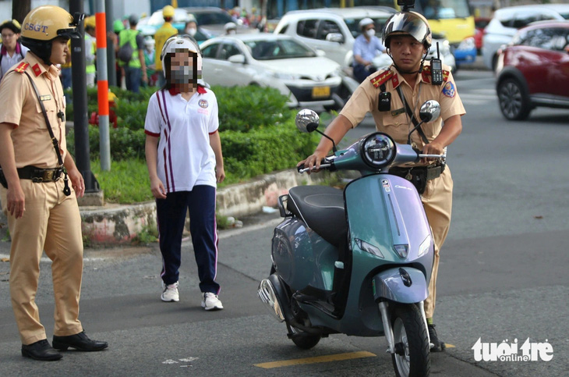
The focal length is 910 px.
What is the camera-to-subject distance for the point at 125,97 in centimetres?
1339

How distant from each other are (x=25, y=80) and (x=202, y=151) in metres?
1.49

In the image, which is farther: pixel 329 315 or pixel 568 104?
pixel 568 104

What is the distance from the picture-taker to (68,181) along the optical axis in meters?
5.14

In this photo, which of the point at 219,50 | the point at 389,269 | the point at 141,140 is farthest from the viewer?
the point at 219,50

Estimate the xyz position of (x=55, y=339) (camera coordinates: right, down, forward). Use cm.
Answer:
(-131, 86, 519)

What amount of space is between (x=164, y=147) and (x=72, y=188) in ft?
3.11

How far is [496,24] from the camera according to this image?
80.2ft

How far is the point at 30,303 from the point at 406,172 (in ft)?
7.19

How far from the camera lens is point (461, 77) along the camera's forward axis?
86.5 feet

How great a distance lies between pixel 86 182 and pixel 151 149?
2426 mm

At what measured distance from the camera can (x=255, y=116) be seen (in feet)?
35.5

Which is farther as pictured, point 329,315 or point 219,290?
point 219,290

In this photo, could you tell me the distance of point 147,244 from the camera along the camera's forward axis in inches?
314

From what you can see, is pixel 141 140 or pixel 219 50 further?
pixel 219 50

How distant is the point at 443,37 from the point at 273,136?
532 inches

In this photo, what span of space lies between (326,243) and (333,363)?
0.73 meters

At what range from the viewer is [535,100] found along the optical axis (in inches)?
624

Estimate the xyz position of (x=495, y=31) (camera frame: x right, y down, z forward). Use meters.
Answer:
(5.66, -4.20, 24.39)

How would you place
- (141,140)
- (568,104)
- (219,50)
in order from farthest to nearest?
(219,50)
(568,104)
(141,140)

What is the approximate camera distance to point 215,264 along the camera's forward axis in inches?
243

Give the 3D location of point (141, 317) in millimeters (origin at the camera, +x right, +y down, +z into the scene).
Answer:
(-938, 844, 5961)

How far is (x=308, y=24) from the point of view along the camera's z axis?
73.6ft
